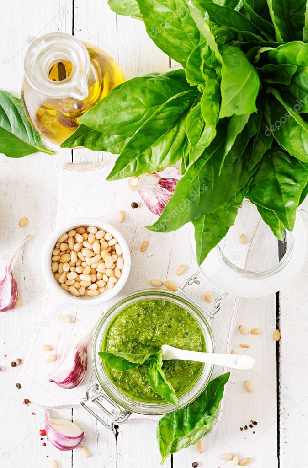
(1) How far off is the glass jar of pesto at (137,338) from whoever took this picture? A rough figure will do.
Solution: Somewhere near 57 cm.
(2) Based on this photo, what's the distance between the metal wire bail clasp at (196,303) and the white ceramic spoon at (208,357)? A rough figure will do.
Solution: 7 cm or so.
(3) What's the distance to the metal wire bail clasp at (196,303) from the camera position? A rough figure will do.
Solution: Maybe 60 cm.
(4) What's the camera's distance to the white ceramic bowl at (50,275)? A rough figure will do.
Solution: Maybe 58 cm.
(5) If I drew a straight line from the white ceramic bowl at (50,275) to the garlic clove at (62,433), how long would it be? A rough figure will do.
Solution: About 13 cm apart.
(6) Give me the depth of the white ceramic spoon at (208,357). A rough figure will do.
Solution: Depth: 53 cm.
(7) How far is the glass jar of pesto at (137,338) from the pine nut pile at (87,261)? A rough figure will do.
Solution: Around 8 cm.
